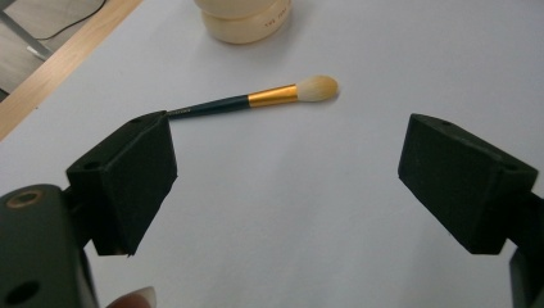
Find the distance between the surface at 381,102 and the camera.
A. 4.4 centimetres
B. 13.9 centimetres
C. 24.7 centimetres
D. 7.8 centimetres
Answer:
C
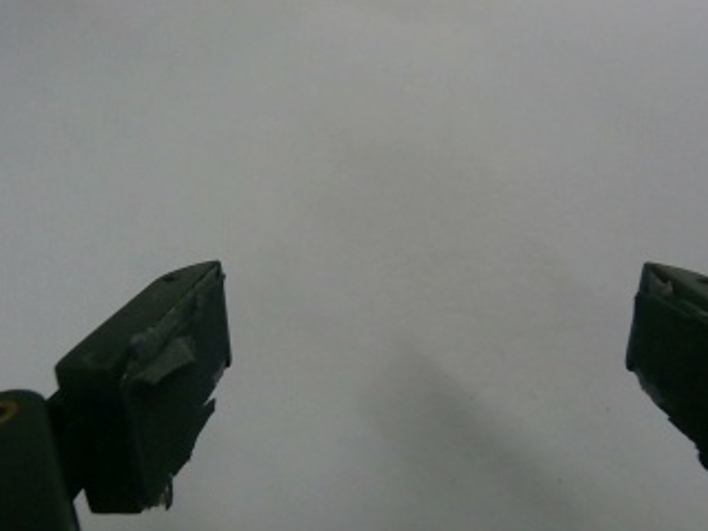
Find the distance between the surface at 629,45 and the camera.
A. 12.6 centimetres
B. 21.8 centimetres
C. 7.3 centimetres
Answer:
B
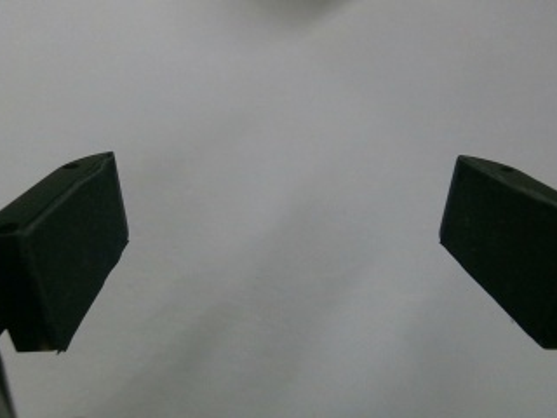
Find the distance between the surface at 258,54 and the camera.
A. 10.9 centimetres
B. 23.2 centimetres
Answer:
B
